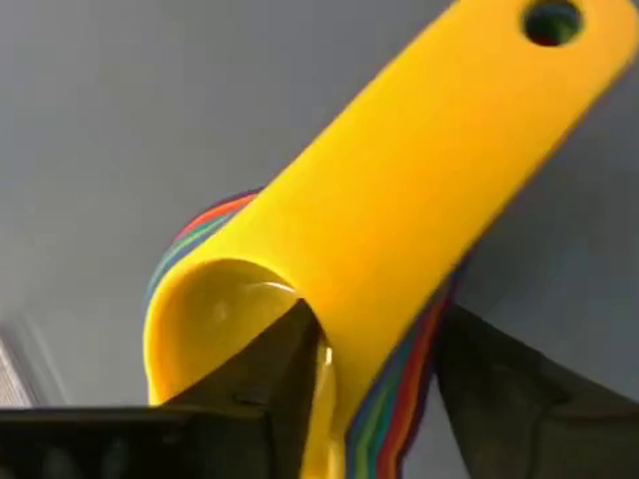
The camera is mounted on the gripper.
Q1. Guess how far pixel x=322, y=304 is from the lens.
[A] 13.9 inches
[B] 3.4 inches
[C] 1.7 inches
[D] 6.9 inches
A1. B

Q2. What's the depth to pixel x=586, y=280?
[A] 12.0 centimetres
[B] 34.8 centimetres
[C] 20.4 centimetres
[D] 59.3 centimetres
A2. A

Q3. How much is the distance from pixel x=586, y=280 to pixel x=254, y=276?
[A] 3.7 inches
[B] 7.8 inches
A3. A

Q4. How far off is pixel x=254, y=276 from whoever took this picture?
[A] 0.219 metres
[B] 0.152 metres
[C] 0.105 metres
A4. C

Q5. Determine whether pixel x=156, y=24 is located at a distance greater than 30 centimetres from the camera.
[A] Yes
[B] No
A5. B

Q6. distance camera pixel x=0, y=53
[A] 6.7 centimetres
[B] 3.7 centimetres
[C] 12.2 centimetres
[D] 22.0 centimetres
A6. D

